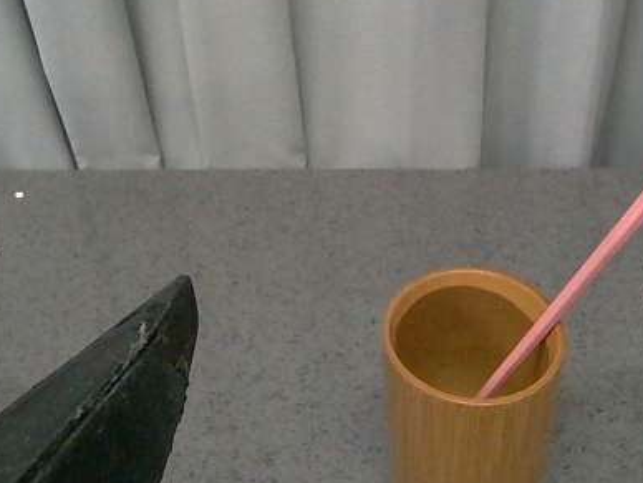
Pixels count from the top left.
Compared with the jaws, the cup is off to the right.
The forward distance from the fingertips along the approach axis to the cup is 4.1 in.
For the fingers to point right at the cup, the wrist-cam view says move down.
